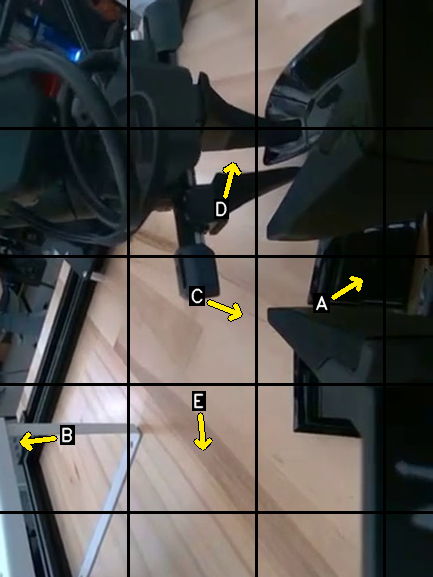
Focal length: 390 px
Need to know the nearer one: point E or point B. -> point E
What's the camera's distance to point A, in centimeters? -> 22.3
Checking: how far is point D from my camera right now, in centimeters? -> 36.0
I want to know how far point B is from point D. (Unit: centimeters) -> 54.3
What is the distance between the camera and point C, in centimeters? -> 30.6
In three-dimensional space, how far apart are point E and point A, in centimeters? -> 18.0
